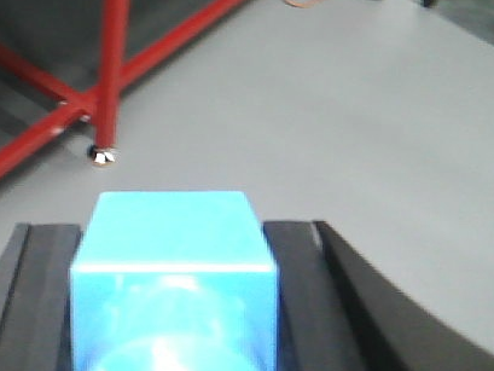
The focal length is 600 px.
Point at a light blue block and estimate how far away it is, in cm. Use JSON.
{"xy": [175, 276], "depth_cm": 9.4}
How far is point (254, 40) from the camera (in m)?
2.110
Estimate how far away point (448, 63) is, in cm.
213.7
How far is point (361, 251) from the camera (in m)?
1.354
